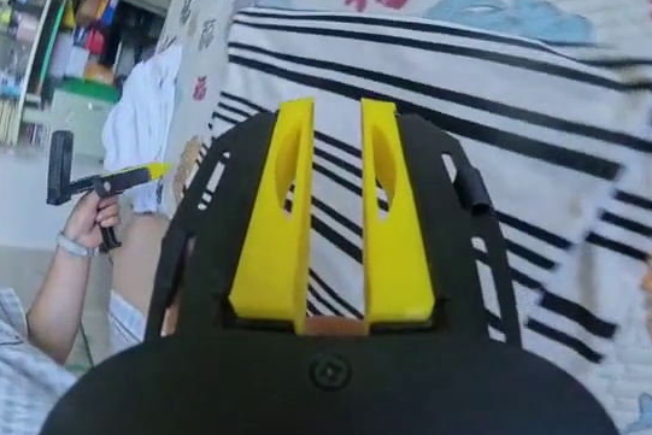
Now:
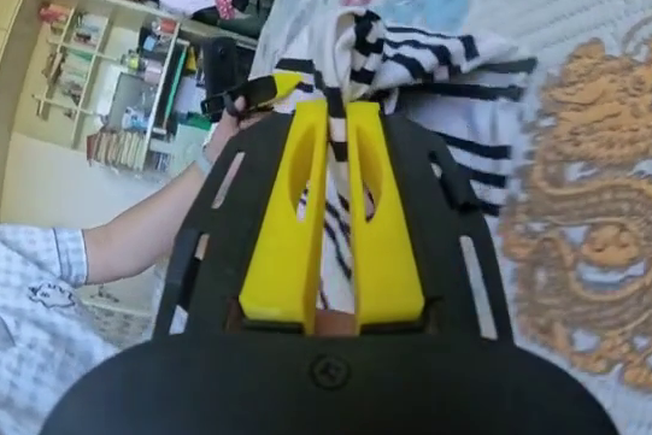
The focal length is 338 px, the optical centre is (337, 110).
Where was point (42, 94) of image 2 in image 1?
out of view
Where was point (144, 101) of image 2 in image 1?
[15, 63]
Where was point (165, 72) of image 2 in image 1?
[41, 29]
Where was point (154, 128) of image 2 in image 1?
[28, 95]
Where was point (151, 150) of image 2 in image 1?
[24, 120]
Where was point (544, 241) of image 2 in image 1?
out of view
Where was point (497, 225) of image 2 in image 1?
[633, 263]
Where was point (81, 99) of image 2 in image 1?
out of view
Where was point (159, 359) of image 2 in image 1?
on the gripper
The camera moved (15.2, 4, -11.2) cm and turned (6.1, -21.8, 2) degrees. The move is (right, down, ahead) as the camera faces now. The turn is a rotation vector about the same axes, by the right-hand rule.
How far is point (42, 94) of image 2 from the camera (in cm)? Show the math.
Match in image 1: out of view, so can't triangulate
Estimated depth ≈ 228.8 cm
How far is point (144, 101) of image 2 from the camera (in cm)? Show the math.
Match in image 1: (15, 63)
Lens distortion: too large to triangulate
Estimated depth ≈ 240.6 cm
